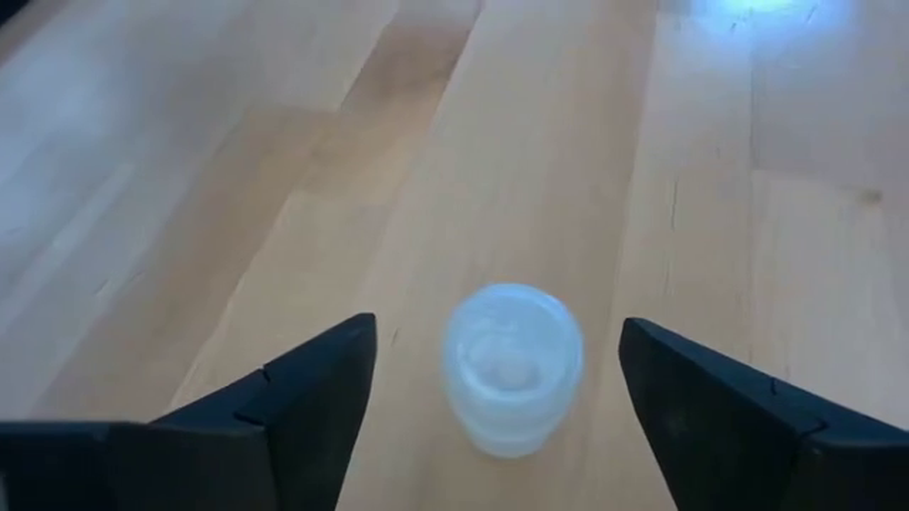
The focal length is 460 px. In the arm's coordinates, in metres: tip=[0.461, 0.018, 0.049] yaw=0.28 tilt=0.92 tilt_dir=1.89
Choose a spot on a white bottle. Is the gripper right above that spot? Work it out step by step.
White bottle: pixel (513, 355)
Where the gripper would land: (501, 339)
Gap right in the image ≈ 0.002 m
Gap up in the image ≈ -0.007 m
Image right, in the arm's axes = (cos(yaw), sin(yaw)) = (cos(0.28), sin(0.28)) = (0.961, 0.276)
Image up, in the arm's axes = (-sin(yaw), cos(yaw)) = (-0.276, 0.961)
Move = gap right * image right + gap up * image up = 0.002 * (0.961, 0.276) + (-0.007) * (-0.276, 0.961) = (0.004, -0.006) m
New position = tip + move = (0.461, 0.018) + (0.004, -0.006) = (0.465, 0.012) m
Length of the move = sqrt(0.004^2 + (-0.006)^2) = 0.007 m
Lined up (within 0.02 m)? 0.007 < 0.02, so yes
